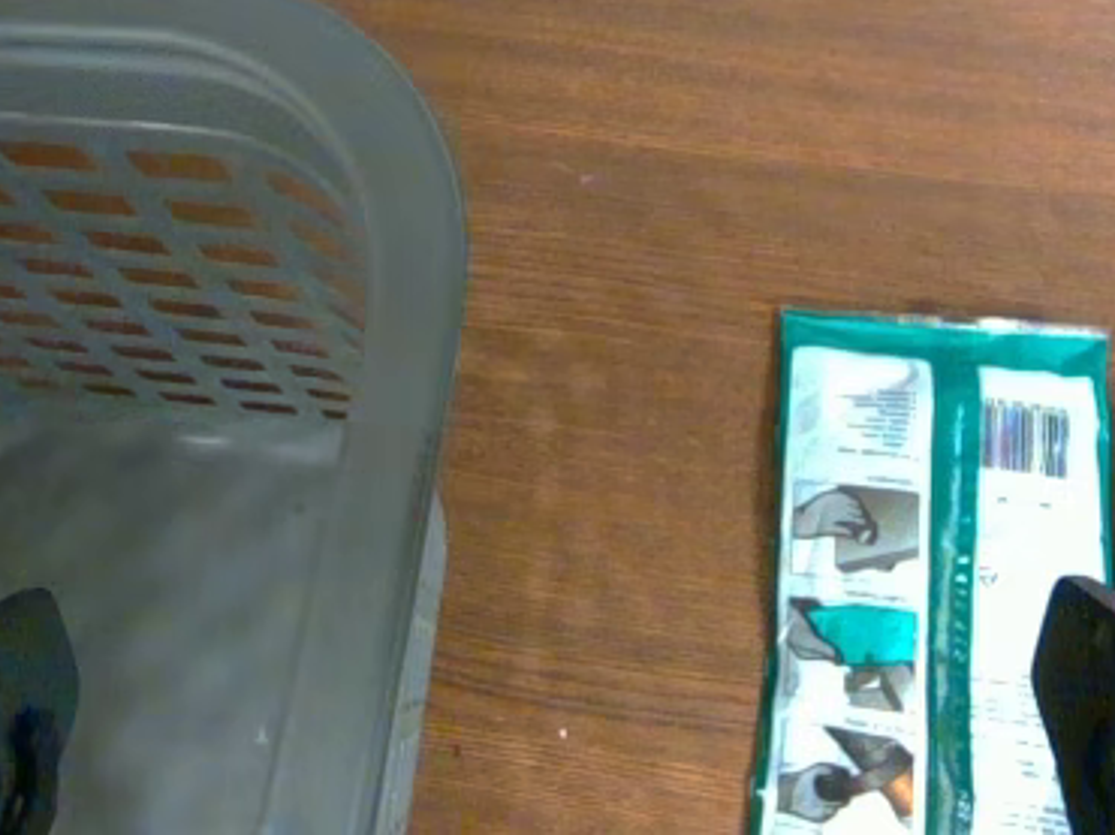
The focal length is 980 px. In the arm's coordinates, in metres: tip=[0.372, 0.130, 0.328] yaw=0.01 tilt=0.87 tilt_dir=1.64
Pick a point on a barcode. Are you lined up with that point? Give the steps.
Barcode: pixel (1023, 429)
Spot straight below the gripper: (612, 700)
Error right in the picture ≈ 0.177 m
Error up in the picture ≈ 0.107 m
Picture right, in the arm's axes = (cos(yaw), sin(yaw)) = (cos(0.01), sin(0.01)) = (1.000, 0.010)
Picture up, in the arm's axes = (-sin(yaw), cos(yaw)) = (-0.010, 1.000)
Move = error right * picture right + error up * picture up = 0.177 * (1.000, 0.010) + 0.107 * (-0.010, 1.000) = (0.176, 0.109) m
Goal = tip + move = (0.372, 0.130) + (0.176, 0.109) = (0.548, 0.239) m
Length of the move = sqrt(0.176^2 + 0.109^2) = 0.207 m
Lined up (within 0.02 m)? 0.207 >= 0.02, so no
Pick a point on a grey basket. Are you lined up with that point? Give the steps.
Grey basket: pixel (31, 218)
Spot straight below the gripper: (612, 700)
Error right in the picture ≈ -0.157 m
Error up in the picture ≈ 0.121 m
Picture right, in the arm's axes = (cos(yaw), sin(yaw)) = (cos(0.01), sin(0.01)) = (1.000, 0.010)
Picture up, in the arm's axes = (-sin(yaw), cos(yaw)) = (-0.010, 1.000)
Move = error right * picture right + error up * picture up = -0.157 * (1.000, 0.010) + 0.121 * (-0.010, 1.000) = (-0.158, 0.119) m
Goal = tip + move = (0.372, 0.130) + (-0.158, 0.119) = (0.214, 0.249) m
Length of the move = sqrt((-0.158)^2 + 0.119^2) = 0.198 m
Lined up (within 0.02 m)? 0.198 >= 0.02, so no
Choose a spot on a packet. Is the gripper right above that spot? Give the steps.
Packet: pixel (941, 414)
Spot straight below the gripper: (612, 700)
Error right in the picture ≈ 0.145 m
Error up in the picture ≈ 0.116 m
Picture right, in the arm's axes = (cos(yaw), sin(yaw)) = (cos(0.01), sin(0.01)) = (1.000, 0.010)
Picture up, in the arm's axes = (-sin(yaw), cos(yaw)) = (-0.010, 1.000)
Move = error right * picture right + error up * picture up = 0.145 * (1.000, 0.010) + 0.116 * (-0.010, 1.000) = (0.144, 0.117) m
Goal = tip + move = (0.372, 0.130) + (0.144, 0.117) = (0.516, 0.247) m
Length of the move = sqrt(0.144^2 + 0.117^2) = 0.186 m
Lined up (within 0.02 m)? 0.186 >= 0.02, so no
